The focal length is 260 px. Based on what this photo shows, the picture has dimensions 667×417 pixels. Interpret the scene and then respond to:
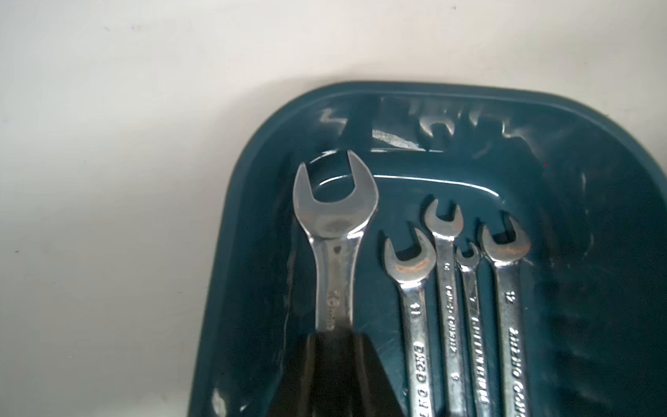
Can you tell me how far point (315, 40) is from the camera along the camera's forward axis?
181 millimetres

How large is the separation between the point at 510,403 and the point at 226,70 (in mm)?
246

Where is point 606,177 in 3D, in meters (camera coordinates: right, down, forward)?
(0.114, -0.012, 0.108)

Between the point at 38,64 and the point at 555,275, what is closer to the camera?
the point at 555,275

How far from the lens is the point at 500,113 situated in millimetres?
112

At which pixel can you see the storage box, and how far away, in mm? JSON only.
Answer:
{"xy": [632, 209], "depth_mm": 102}

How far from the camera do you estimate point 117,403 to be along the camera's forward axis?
0.139m

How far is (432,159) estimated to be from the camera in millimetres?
145

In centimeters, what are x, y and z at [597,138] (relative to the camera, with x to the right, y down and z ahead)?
(10.7, -2.7, 10.3)

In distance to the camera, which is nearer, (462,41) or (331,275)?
(331,275)

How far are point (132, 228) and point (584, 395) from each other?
0.246 m

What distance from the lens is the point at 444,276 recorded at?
14.7cm

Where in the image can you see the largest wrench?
(335, 226)

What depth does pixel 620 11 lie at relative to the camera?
0.614 feet

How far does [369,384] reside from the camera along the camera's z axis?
72 mm

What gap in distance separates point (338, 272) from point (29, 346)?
7.04 inches

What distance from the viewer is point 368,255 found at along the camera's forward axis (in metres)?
0.150

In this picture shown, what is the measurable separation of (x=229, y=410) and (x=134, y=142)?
6.17 inches

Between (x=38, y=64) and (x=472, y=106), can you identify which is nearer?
(x=472, y=106)
